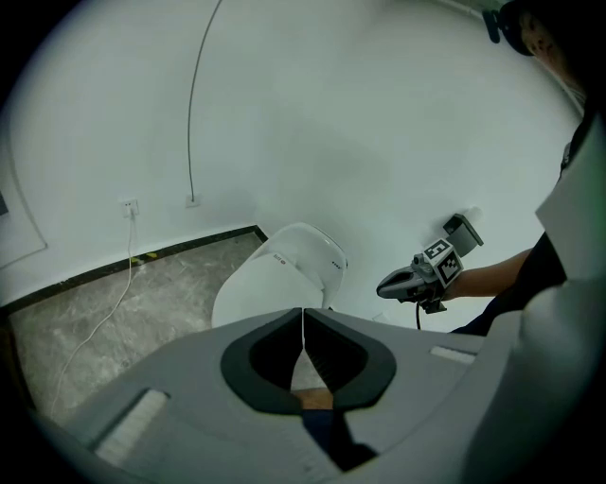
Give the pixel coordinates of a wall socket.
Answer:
(129, 207)

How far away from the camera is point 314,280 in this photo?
68.5cm

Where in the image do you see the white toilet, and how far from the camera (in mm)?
(289,275), 627 mm

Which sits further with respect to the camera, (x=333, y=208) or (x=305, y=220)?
(x=305, y=220)

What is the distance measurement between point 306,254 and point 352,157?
633 millimetres

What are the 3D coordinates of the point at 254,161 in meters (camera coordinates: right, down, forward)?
(-0.321, -0.517, 0.833)

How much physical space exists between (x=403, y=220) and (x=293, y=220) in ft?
2.462

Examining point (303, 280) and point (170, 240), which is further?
point (170, 240)

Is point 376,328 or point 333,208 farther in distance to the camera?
point 333,208

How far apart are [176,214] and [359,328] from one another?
3.322ft

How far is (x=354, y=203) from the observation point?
2.702ft

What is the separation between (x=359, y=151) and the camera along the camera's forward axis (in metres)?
0.727

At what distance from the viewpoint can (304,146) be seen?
89.2 cm

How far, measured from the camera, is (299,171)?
0.961 m

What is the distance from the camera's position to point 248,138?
683 mm

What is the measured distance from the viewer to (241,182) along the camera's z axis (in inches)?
35.24

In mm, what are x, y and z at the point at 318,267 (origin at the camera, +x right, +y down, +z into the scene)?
(73, 132, 695)

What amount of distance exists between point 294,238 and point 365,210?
457 millimetres

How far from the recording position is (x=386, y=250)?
2.564ft
